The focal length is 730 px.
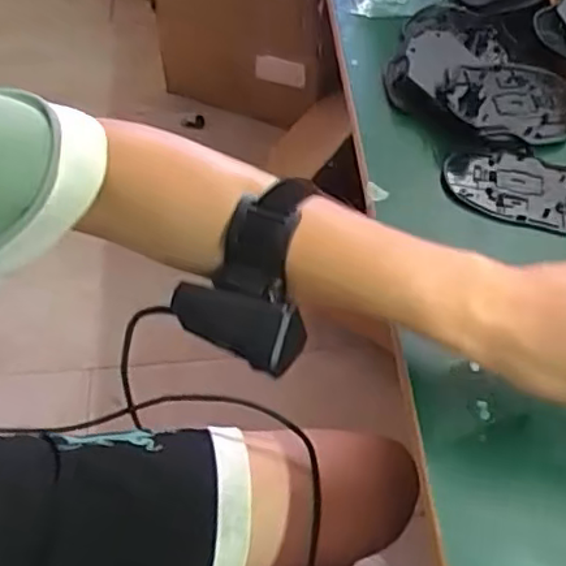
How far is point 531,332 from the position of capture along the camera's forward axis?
14.06 inches

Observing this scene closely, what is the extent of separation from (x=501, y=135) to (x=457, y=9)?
0.144 metres

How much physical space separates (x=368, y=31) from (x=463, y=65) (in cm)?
9.5

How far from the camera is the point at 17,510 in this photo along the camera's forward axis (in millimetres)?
542

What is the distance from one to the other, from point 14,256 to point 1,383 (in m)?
0.934

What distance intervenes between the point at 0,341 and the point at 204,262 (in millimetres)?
1042

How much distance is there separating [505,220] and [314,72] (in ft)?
2.972

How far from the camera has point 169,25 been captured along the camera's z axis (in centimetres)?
143.5

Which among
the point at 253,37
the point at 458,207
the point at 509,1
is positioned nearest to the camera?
the point at 458,207

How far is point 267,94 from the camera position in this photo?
1463mm

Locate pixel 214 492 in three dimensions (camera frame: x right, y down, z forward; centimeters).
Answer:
(-5.0, 15.4, 54.8)

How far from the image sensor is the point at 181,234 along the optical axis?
41.7cm

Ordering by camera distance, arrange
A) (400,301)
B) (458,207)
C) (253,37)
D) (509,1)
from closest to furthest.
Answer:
(400,301) → (458,207) → (509,1) → (253,37)

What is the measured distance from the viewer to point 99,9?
70.16 inches

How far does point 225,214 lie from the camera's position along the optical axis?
41.0 centimetres

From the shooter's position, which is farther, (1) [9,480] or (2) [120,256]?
(2) [120,256]

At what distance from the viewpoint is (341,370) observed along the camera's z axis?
124.3cm

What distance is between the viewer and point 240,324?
401mm

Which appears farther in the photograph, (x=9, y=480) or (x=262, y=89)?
(x=262, y=89)

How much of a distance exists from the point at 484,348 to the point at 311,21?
0.997 m

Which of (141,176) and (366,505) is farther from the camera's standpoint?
(366,505)

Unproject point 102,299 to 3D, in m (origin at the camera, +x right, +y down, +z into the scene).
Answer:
(-0.361, 0.033, 1.495)

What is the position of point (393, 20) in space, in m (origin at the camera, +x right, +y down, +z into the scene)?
(0.094, -0.223, 0.612)
